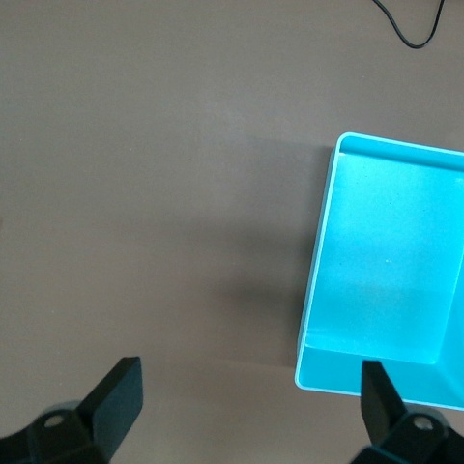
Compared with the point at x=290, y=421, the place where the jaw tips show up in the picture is higher.
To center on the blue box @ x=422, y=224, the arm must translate right.
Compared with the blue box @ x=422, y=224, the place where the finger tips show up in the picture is lower.
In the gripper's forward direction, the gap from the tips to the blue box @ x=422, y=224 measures 0.38 meters.
